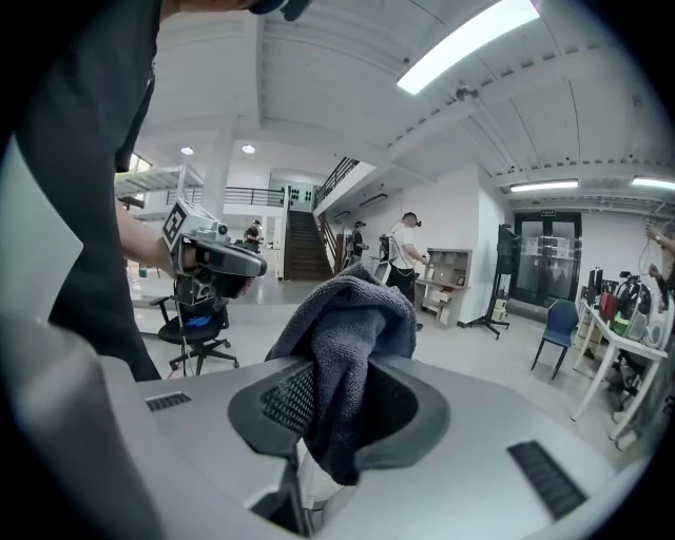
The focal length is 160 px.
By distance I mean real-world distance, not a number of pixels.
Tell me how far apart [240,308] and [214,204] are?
4.755ft

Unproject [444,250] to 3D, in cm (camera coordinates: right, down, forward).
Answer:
(190.3, -41.1, 264.8)

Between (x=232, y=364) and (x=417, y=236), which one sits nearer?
(x=232, y=364)

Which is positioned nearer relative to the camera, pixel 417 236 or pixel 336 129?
pixel 336 129

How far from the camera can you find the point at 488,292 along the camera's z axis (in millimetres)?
2508

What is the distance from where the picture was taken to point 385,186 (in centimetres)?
381.7

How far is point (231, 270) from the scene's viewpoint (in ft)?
0.55

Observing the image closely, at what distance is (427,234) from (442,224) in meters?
0.41

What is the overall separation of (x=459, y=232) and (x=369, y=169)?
2.04 meters

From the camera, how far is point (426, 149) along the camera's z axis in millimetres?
2064

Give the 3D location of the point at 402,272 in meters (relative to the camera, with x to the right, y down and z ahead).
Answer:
(0.817, 0.000, 2.071)

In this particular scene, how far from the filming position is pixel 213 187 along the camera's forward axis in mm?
1542

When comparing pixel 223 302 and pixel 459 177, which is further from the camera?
pixel 459 177

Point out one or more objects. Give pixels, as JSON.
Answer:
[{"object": "cloth", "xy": [343, 349]}]

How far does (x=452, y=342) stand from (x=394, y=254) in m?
1.51

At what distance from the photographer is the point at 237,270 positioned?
170mm

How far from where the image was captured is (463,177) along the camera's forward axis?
7.322ft

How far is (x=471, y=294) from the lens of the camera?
2.24 metres
